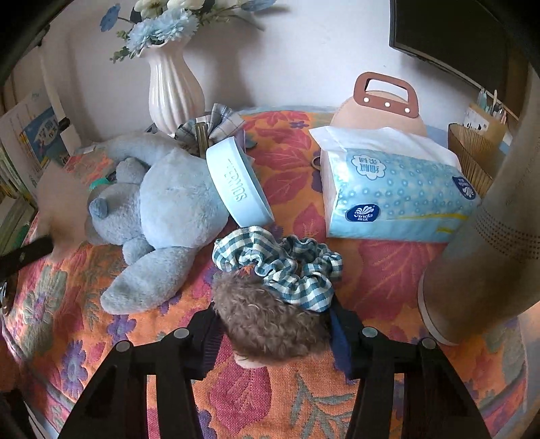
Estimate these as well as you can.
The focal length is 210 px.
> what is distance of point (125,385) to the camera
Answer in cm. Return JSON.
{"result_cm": 4.2}
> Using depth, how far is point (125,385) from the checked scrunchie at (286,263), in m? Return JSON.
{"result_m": 0.086}
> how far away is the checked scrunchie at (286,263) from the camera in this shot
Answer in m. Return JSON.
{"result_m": 0.098}
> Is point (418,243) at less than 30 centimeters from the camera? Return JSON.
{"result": true}
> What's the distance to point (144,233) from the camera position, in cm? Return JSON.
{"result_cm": 12.3}
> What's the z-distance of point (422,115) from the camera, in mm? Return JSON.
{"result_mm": 327}
